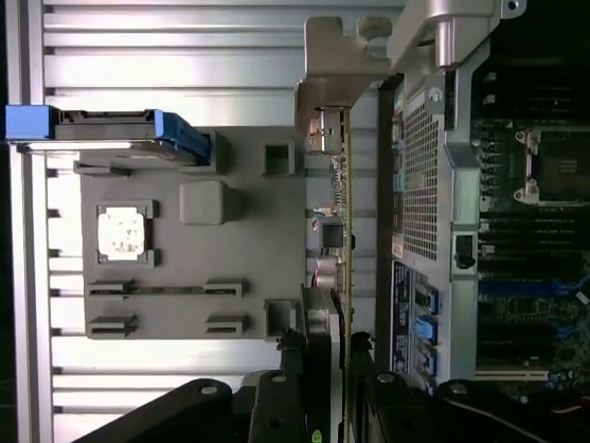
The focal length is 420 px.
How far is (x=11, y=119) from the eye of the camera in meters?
0.26

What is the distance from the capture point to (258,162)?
0.41 m

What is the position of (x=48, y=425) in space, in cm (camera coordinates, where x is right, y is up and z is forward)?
(-25.4, -21.0, 42.8)

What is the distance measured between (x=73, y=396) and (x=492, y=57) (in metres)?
0.52

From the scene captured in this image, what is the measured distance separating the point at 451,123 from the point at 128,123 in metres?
0.20

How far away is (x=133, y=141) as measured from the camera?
26.4cm

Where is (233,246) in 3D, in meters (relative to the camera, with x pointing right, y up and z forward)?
(-0.060, -0.025, 0.413)

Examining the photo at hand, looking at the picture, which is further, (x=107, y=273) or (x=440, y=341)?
(x=107, y=273)

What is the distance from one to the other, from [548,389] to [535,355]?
0.03 metres

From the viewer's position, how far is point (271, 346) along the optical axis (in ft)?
1.38

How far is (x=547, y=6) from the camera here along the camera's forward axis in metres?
0.25

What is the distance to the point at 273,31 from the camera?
409mm

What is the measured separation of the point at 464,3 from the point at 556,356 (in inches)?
13.41

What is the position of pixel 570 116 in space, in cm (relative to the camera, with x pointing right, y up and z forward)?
(26.1, 10.0, 38.6)

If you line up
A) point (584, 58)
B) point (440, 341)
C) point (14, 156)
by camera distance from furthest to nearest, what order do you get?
1. point (14, 156)
2. point (584, 58)
3. point (440, 341)

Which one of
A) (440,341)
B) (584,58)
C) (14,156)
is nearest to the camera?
(440,341)

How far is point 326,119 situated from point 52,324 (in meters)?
0.41

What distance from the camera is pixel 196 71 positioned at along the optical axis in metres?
0.41

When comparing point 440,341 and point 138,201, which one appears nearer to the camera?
point 440,341

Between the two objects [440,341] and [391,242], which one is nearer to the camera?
[440,341]

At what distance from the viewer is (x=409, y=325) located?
0.40m

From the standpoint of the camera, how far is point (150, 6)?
41.2 cm

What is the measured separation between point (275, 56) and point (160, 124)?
0.658ft
